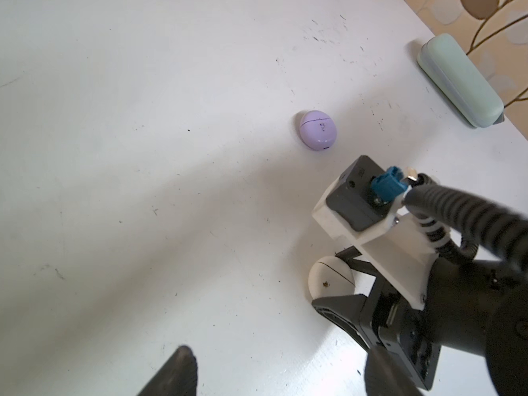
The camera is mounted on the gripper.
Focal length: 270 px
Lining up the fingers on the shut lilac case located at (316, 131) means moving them 2 in to the right and 1 in up.
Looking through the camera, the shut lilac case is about 13 in away.
